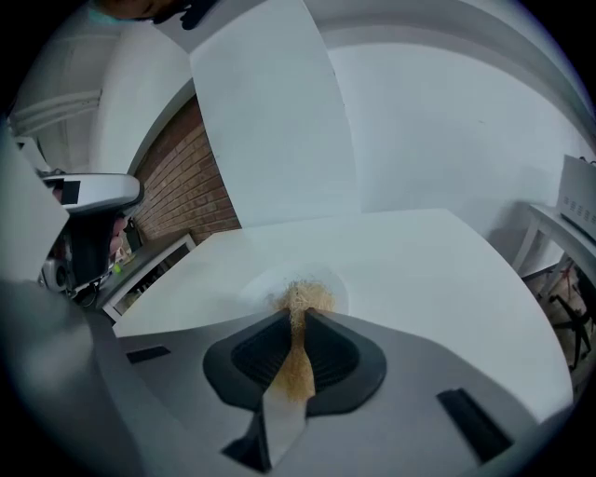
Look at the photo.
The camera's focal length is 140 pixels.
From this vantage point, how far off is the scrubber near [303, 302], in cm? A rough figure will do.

11

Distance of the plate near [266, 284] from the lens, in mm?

223

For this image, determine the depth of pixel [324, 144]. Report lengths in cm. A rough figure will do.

28

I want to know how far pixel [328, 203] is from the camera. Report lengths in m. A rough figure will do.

0.36

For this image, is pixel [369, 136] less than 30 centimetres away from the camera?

No.

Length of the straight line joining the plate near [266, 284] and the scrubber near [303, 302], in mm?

132

